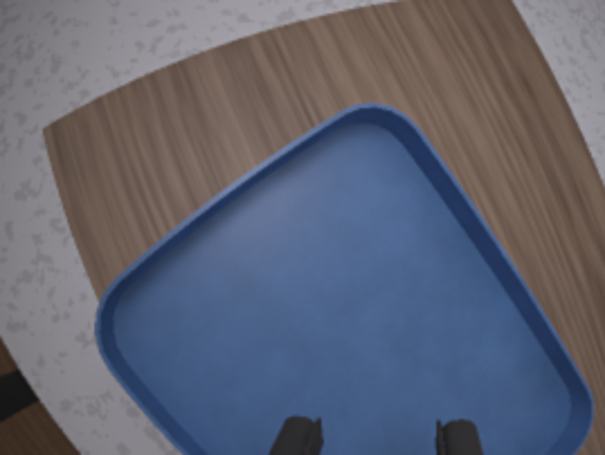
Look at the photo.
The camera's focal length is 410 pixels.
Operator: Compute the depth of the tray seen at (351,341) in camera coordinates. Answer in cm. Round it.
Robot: 24 cm
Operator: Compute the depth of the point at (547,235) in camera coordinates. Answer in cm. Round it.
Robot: 27 cm
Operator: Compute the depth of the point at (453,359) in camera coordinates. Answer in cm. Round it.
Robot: 24 cm
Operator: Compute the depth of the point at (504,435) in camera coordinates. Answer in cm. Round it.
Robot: 24 cm
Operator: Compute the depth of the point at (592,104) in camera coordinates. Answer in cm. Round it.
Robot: 30 cm
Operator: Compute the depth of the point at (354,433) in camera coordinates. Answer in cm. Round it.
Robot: 23 cm
